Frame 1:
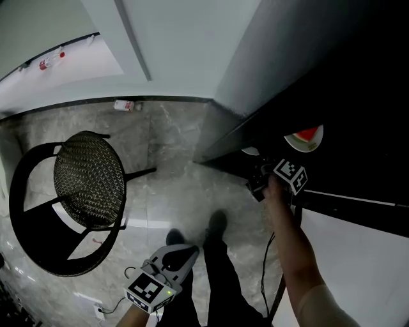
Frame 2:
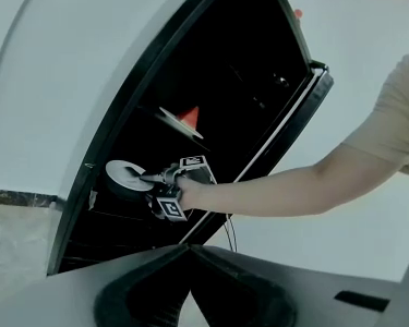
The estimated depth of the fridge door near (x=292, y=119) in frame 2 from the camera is forty-one centimetres.
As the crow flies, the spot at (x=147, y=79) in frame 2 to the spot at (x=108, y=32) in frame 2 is thirty-seven centimetres.
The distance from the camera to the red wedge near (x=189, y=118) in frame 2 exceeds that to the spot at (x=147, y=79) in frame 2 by twenty centimetres.
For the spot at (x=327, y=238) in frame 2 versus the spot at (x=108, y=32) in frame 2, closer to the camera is the spot at (x=108, y=32) in frame 2.
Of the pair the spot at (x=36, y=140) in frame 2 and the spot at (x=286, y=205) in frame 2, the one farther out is the spot at (x=36, y=140) in frame 2.
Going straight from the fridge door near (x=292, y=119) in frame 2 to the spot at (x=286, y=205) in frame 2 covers twenty-six centimetres.
